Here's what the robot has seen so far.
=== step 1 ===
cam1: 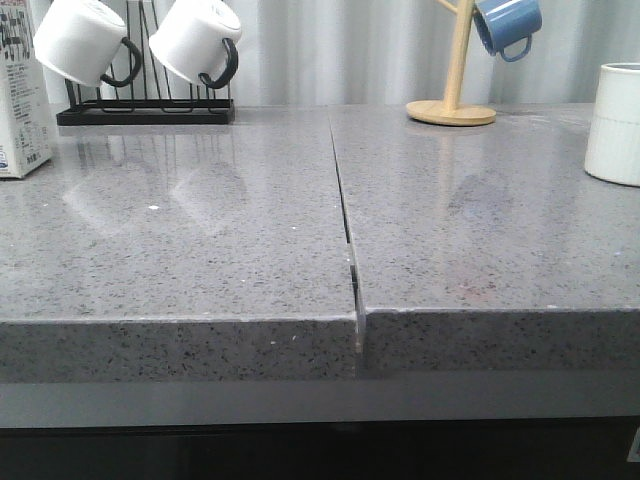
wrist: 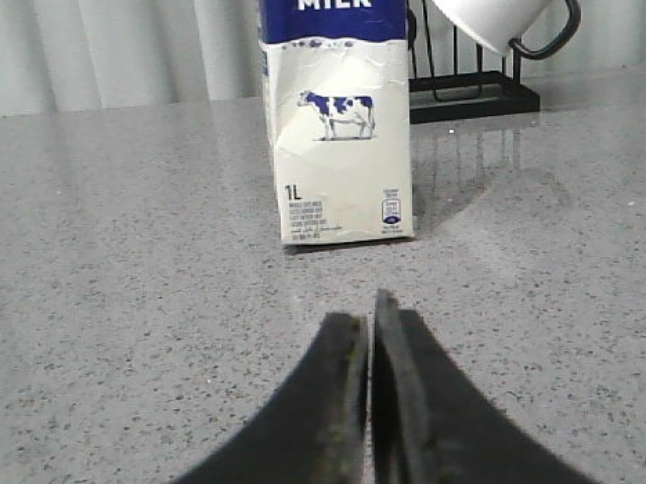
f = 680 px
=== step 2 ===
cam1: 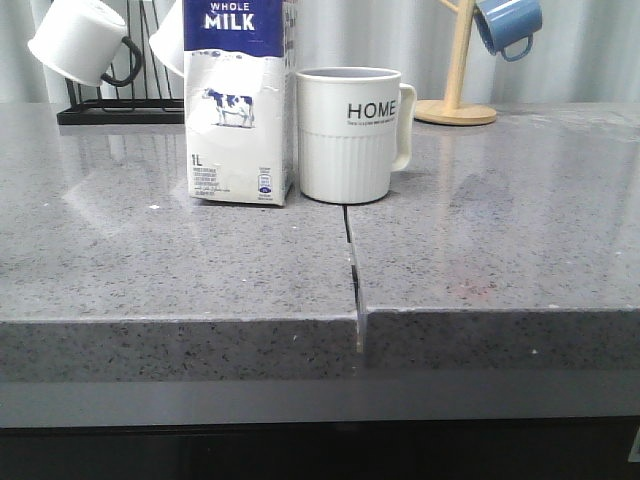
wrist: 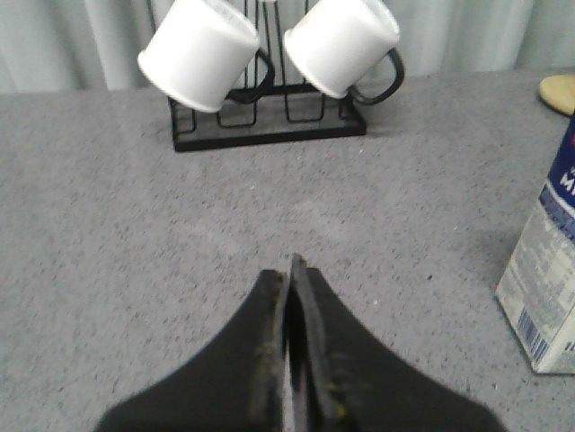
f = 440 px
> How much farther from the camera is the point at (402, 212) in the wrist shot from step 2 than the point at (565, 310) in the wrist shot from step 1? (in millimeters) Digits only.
116
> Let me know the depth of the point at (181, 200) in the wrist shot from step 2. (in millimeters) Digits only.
420
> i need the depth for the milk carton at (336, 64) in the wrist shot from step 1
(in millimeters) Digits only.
334
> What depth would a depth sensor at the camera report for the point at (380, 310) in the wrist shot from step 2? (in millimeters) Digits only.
323
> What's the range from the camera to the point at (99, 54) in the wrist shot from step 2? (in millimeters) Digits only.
589
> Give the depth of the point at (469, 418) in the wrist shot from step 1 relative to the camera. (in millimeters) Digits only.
81
